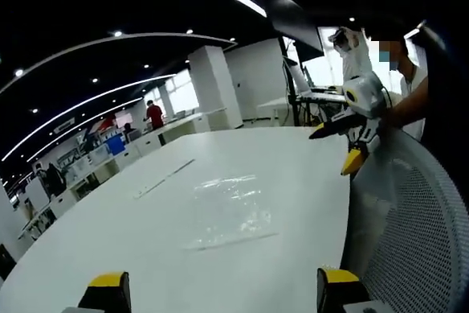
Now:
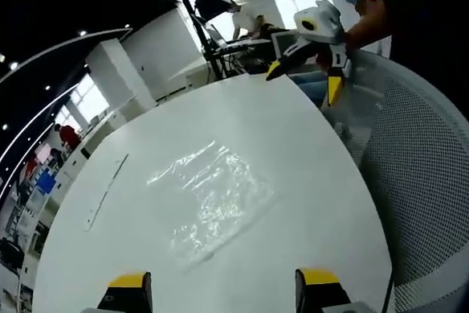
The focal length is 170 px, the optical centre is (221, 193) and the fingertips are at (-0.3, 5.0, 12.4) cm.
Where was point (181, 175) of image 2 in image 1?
[222, 190]
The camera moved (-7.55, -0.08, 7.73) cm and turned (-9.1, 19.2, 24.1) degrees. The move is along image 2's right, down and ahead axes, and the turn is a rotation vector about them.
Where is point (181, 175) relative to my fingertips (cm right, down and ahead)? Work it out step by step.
In image 1: (222, 190)
Lens distortion: small
Without the rotation = (222, 190) rotated by (9.1, -19.2, -24.1) degrees = (157, 175)
Shift in x = 157 - 181 = -24 px
Pixels from centre = 157 - 221 = -64 px
Depth = (focal length · move right - pixels from centre · move ahead) / shift = (170 · (-7.55) - (-64) · 7.73) / (-24) = (-1283.5 - (-494.72)) / (-24) = -788.78 / (-24) = 32.9 cm
Right of the camera ≈ -8.0 cm
Down from the camera ≈ -3.7 cm
From the fingertips = (right, down, depth) - fingertips = (-8.0, -3.7, 32.9) - (-0.3, 5.0, 12.4) = (-7.7, -8.7, 20.5) cm
Would the fingertips close on that exact spot? no
